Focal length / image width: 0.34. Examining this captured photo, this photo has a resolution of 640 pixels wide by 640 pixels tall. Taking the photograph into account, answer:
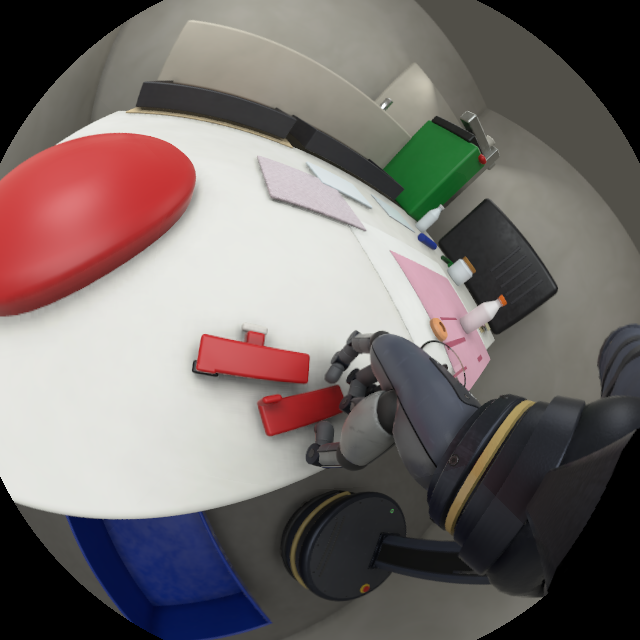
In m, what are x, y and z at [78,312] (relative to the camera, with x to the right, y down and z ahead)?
(-0.197, -0.006, 0.094)

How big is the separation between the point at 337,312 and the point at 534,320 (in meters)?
1.926

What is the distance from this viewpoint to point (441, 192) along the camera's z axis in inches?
43.07

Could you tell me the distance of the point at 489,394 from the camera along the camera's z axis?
1420 mm

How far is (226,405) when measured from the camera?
14.2 cm

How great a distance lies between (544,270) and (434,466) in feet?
4.817

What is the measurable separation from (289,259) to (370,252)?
0.231 metres

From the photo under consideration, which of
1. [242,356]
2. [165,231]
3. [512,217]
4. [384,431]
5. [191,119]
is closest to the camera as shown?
[384,431]

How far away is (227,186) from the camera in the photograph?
291mm

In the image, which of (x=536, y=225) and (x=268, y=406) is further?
(x=536, y=225)

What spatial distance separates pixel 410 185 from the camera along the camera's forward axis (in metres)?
1.195

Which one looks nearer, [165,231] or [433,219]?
[165,231]

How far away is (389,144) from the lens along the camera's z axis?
1.152m

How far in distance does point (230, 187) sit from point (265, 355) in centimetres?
30.7

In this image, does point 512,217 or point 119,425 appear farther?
point 512,217

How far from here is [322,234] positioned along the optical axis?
36.5cm

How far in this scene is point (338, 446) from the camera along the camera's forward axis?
0.377ft

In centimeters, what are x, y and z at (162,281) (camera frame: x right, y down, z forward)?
(-14.4, -3.5, 15.8)

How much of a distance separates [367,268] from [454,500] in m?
0.386

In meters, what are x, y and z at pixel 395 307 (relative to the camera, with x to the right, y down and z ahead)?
(0.136, -0.023, 0.371)

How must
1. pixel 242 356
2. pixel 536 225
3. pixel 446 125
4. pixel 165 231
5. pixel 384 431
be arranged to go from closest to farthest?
pixel 384 431, pixel 242 356, pixel 165 231, pixel 446 125, pixel 536 225

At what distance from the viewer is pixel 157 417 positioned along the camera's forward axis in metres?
0.107

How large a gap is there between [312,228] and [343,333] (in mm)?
209
